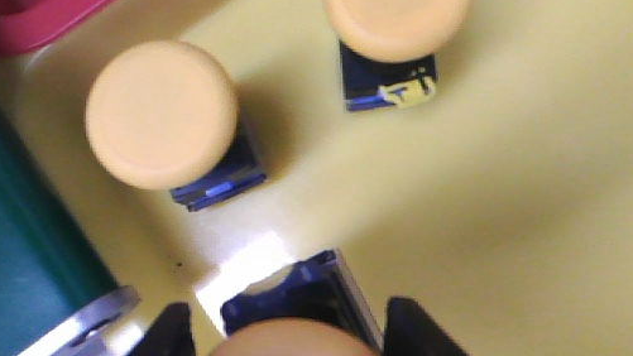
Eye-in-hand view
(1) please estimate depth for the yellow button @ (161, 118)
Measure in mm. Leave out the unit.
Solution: 155
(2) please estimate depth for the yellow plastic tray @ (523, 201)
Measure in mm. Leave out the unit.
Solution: 219
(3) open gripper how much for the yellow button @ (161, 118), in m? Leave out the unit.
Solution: 0.04
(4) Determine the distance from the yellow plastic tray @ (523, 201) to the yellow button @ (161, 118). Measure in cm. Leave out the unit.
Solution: 13
